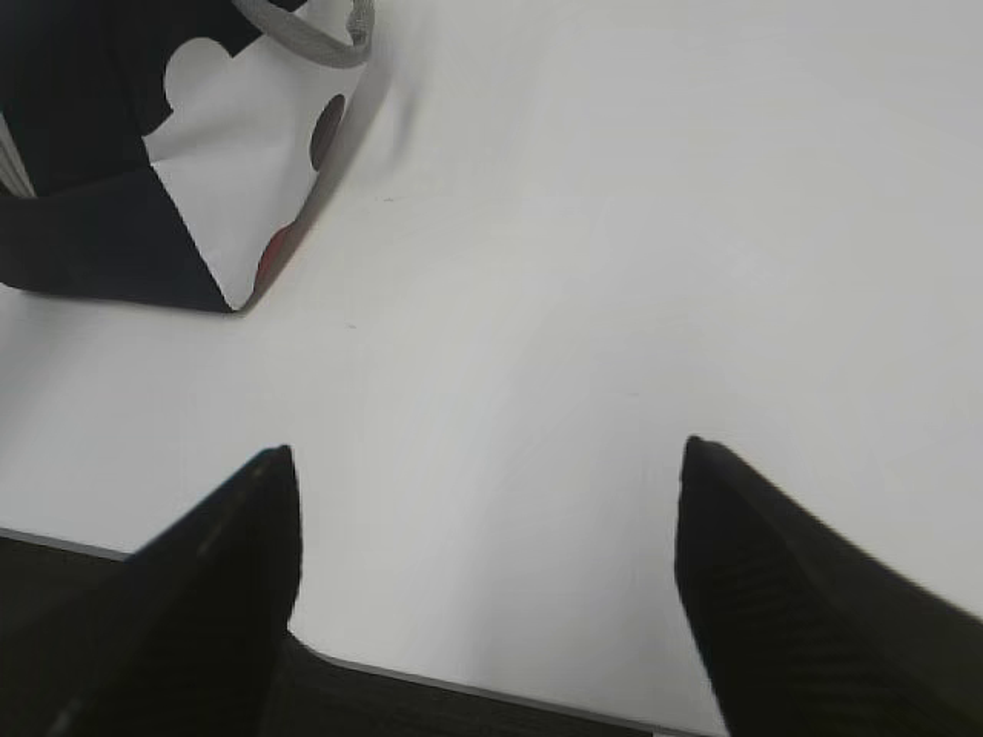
Query: With respect to the gripper, is the grey strap handle at [292, 31] located on the left or on the right?
Options: left | right
Result: left
Query: Up or down relative to the camera picture to get the arm pointing at the grey strap handle at [292, 31]?
Options: down | up
Result: up
Query: Would the gripper still be short of the grey strap handle at [292, 31] after advancing 60 centimeters in the direction it points?
Options: No | Yes
Result: No
